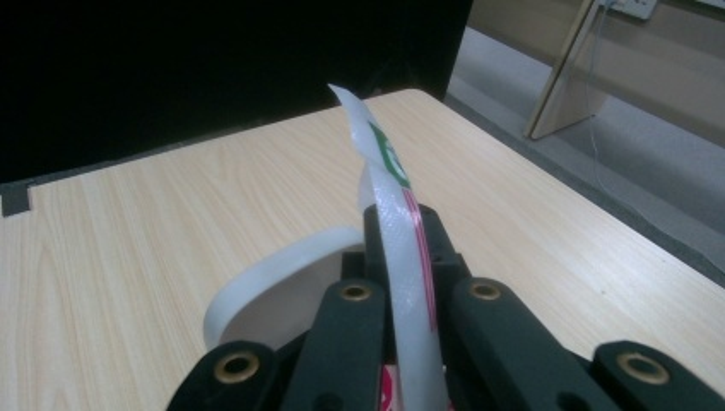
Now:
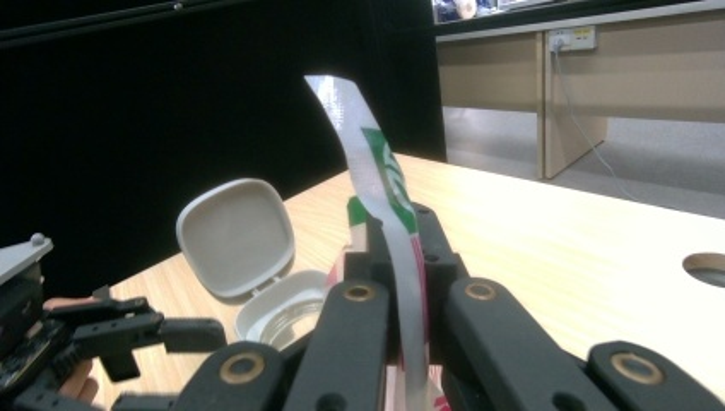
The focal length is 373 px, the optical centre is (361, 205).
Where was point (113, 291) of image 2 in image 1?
[34, 195]
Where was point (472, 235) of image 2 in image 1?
[520, 261]
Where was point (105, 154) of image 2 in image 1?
out of view
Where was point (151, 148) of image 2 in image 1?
out of view
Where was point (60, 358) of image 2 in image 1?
out of view
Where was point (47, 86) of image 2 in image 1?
out of view
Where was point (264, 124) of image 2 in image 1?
out of view
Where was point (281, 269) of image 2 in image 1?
hidden
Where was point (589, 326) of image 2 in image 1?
out of view
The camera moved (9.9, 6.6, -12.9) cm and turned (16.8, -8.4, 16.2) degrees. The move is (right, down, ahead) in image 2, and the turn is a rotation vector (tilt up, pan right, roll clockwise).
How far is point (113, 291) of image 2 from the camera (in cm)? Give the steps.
Same point in image 1: (34, 195)
Lens distortion: small
Without the rotation = (34, 195) rotated by (-16.8, 8.4, -16.2) degrees = (126, 383)
Shift in y = 383 - 291 = 92 px
Pixels from centre = 383 - 205 = 178 px
Depth = (focal length × move down - pixels from centre × move ahead) / shift = (373 × 6.6 - 178 × (-12.9)) / 92 = (2461.8 - (-2296.2)) / 92 = 4758 / 92 = 51.7 cm
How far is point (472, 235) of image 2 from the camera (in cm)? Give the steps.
Same point in image 1: (520, 261)
Lens distortion: small
Without the rotation = (520, 261) rotated by (-16.8, 8.4, -16.2) degrees = (633, 325)
Shift in x = 633 - 472 = 161 px
Pixels from centre = 633 - 361 = 272 px
Depth = (focal length × move right - pixels from centre × move ahead) / shift = (373 × 9.9 - 272 × (-12.9)) / 161 = (3692.7 - (-3508.8)) / 161 = 7201.5 / 161 = 44.7 cm
